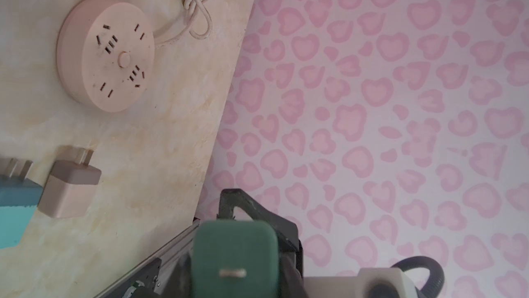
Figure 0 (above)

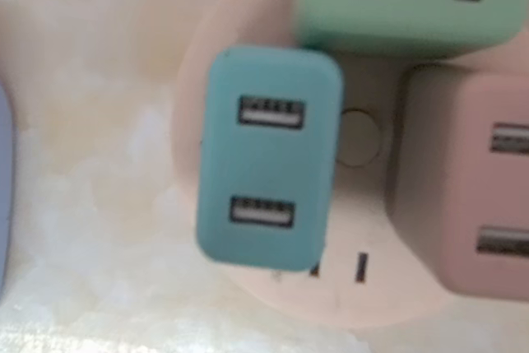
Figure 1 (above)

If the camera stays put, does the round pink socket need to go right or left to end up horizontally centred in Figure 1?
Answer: left
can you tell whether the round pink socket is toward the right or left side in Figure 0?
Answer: left
